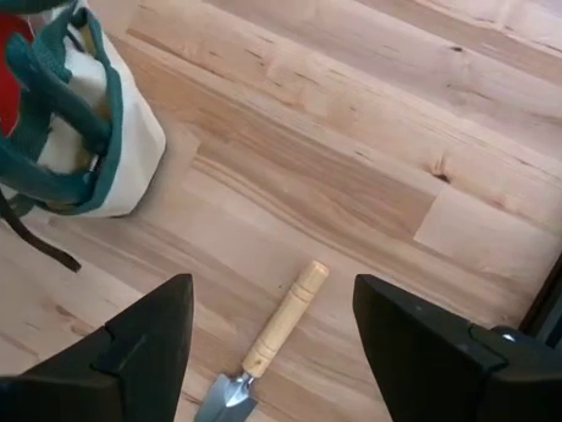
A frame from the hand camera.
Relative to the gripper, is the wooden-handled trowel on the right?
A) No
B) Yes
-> A
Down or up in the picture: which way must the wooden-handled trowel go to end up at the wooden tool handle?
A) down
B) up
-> B
